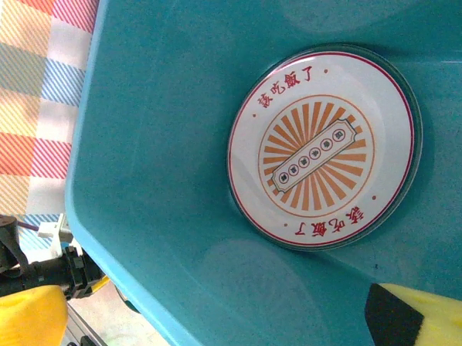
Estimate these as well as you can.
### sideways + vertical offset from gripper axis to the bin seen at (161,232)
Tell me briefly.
Move the gripper 44 millimeters left and 72 millimeters down.

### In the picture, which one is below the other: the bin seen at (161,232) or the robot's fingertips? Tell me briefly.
The robot's fingertips appear below the bin seen at (161,232) in the picture.

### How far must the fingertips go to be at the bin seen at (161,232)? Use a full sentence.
The gap between the jaw tips and the bin seen at (161,232) is about 164 millimeters.

